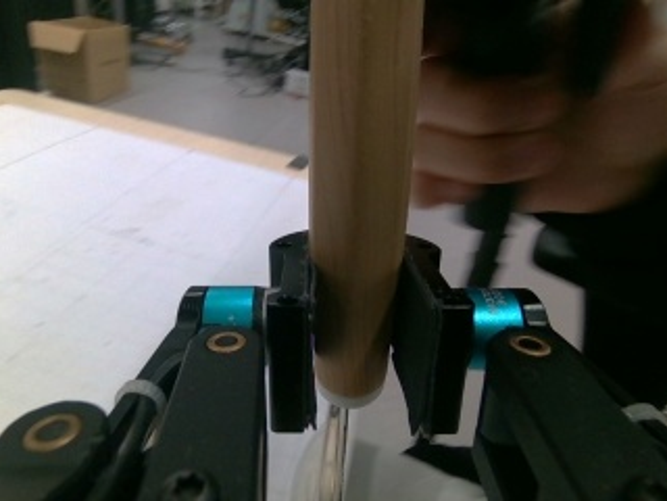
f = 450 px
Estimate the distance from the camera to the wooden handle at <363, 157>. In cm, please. approx. 7.9 cm
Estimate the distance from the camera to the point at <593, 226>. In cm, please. approx. 20.6 cm
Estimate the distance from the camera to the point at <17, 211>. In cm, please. approx. 35.8 cm
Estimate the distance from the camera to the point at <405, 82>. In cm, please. approx. 7.6 cm
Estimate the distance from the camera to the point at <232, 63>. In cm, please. approx. 362.3 cm
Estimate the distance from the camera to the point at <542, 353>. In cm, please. approx. 7.1 cm
